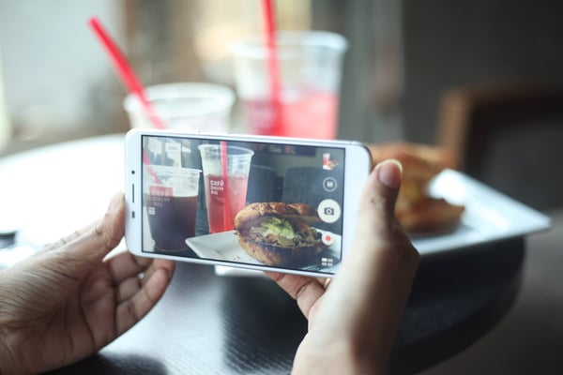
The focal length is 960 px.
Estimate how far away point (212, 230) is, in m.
0.629
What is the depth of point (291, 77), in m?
0.875
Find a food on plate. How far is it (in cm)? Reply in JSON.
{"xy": [417, 186], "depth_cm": 78.8}
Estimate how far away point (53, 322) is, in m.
0.629
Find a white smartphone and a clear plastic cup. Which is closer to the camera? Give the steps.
White smartphone: pixel (243, 199), depth ≈ 62.1 cm
Clear plastic cup: pixel (296, 83), depth ≈ 87.4 cm
Compare the depths: 62.1 < 87.4
Closer to the camera: white smartphone
